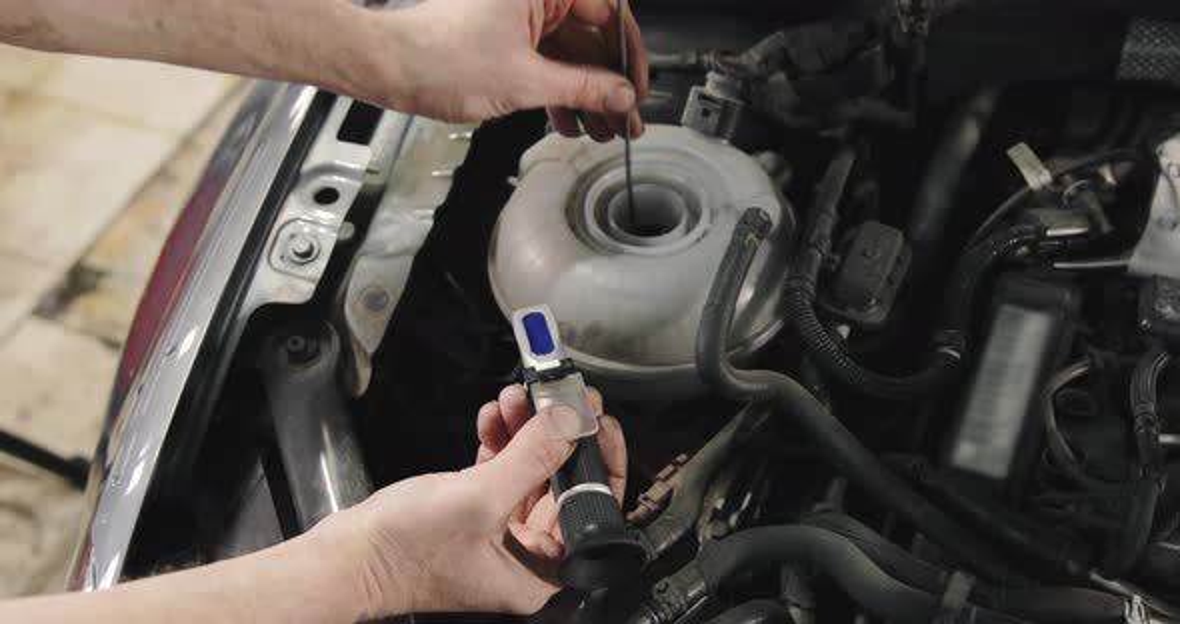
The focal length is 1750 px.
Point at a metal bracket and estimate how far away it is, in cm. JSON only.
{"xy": [397, 237], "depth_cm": 109.9}
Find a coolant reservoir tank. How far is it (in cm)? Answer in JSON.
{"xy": [637, 255], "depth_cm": 104.0}
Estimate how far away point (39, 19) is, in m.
1.02
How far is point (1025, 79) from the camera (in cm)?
110.7
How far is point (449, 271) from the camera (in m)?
1.14
